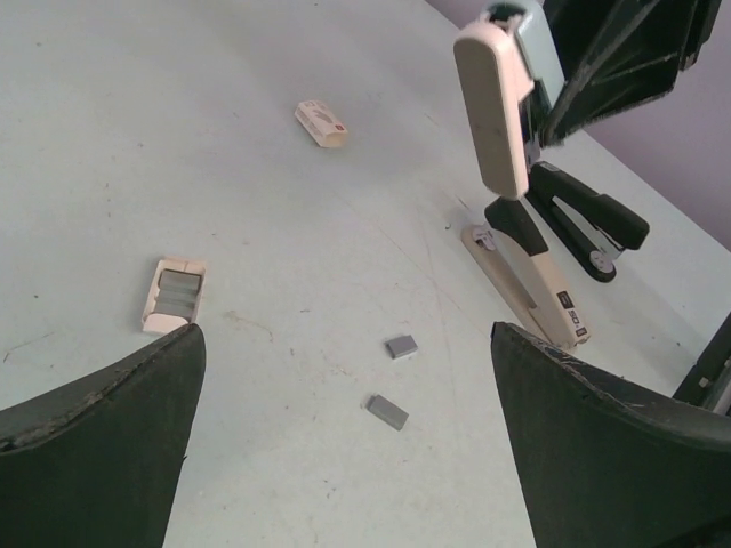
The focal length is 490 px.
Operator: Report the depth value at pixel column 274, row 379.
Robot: Its depth is about 33.6 centimeters.
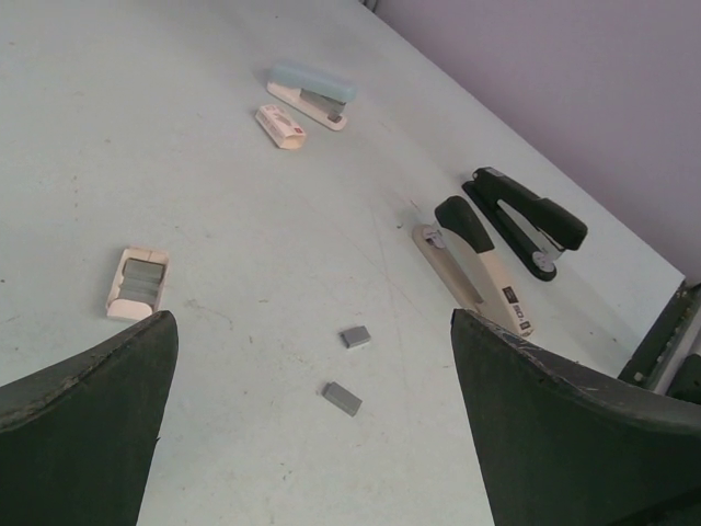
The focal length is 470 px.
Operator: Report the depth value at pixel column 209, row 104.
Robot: Its depth is about 50.4 centimeters.
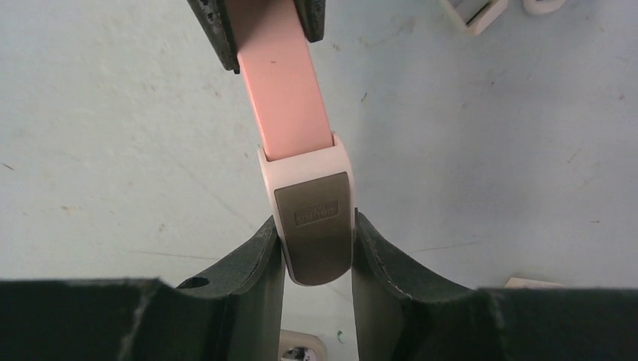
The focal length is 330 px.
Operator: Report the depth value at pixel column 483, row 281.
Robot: Its depth is about 27.3 centimeters.
